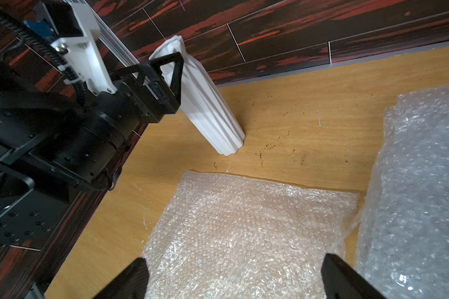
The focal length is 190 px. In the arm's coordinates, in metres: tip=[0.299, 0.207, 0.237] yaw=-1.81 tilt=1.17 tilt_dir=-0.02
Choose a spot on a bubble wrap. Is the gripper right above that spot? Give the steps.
Bubble wrap: at (427, 252)
Where the gripper would land: (306, 296)
Gap right in the picture ≈ 0.118 m
Gap up in the picture ≈ 0.022 m
Picture right, in the arm's axes = (cos(yaw), sin(yaw)) = (cos(-1.81), sin(-1.81)) = (-0.237, -0.972)
Picture up, in the arm's axes = (-sin(yaw), cos(yaw)) = (0.972, -0.237)
Move = gap right × picture right + gap up × picture up = 0.118 × (-0.237, -0.972) + 0.022 × (0.972, -0.237) = (-0.007, -0.120) m
Goal = tip + move = (0.299, 0.207) + (-0.007, -0.120) = (0.292, 0.087) m
Length of the move = √((-0.007)² + (-0.120)²) = 0.120 m
Lined up (within 0.02 m)? 0.120 ≥ 0.02, so no
